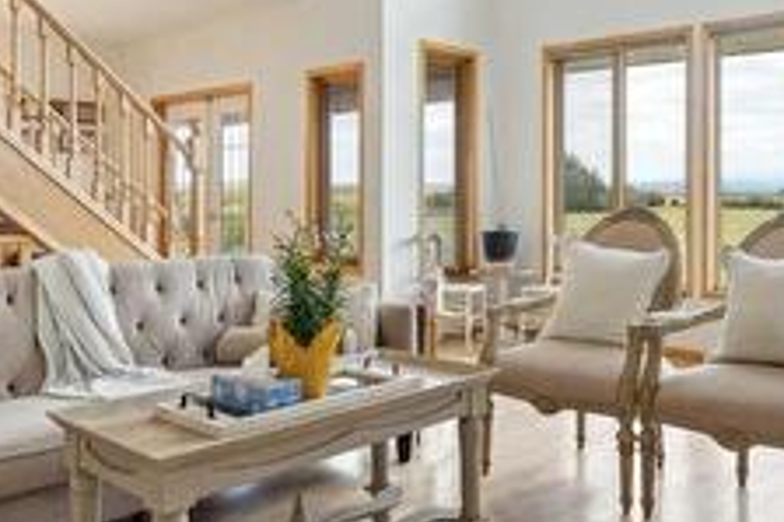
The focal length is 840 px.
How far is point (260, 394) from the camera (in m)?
2.15
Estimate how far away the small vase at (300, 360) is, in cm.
229.9
